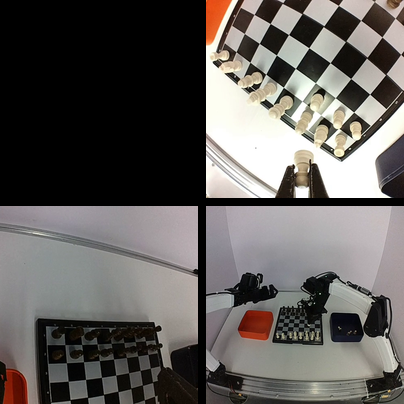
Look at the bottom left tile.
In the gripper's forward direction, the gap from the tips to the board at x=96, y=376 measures 5 inches.
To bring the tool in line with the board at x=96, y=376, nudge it right.
